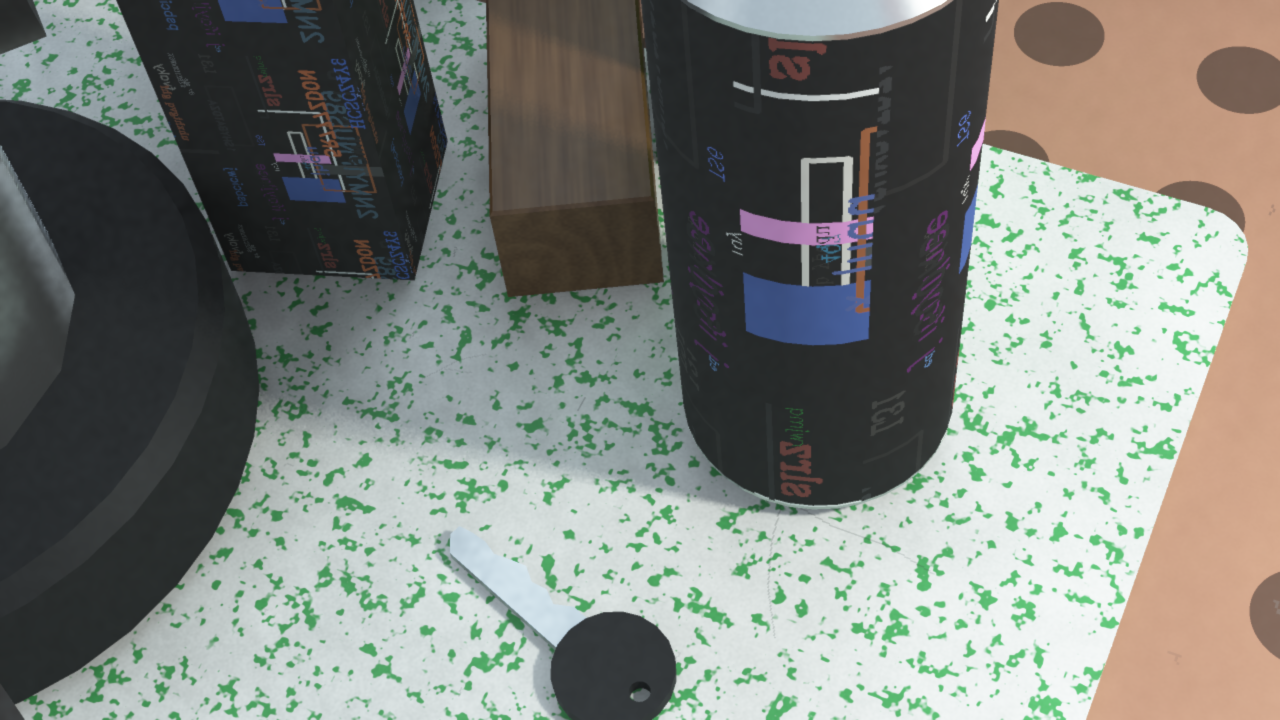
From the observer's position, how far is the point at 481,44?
0.43 metres

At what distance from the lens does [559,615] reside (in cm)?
34.3

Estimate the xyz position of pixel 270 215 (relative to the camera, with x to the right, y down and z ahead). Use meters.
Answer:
(-0.076, -0.030, 0.380)

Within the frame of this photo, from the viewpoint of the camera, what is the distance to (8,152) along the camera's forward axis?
1.234 feet

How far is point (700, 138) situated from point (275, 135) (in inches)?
4.58

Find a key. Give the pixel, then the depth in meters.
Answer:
(580, 643), 0.339 meters

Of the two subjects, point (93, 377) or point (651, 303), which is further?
point (651, 303)

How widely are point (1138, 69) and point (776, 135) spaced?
0.18 meters

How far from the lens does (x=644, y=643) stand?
338 mm

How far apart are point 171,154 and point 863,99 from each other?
8.40 inches

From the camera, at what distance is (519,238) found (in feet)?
1.22

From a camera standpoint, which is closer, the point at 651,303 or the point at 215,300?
the point at 215,300

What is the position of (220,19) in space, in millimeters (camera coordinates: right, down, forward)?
(-76, -61, 333)

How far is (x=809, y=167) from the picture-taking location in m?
0.27

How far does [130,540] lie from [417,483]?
0.06 m

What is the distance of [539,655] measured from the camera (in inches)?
13.44

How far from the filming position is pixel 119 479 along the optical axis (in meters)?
0.33
